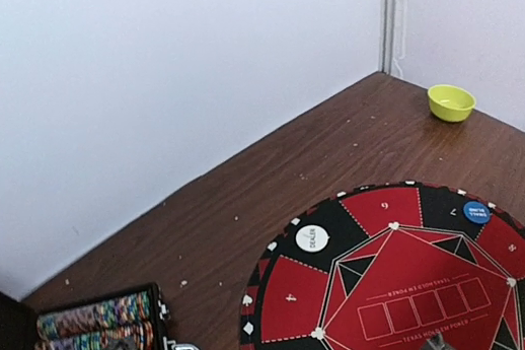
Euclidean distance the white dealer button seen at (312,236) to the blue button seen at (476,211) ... 28cm.
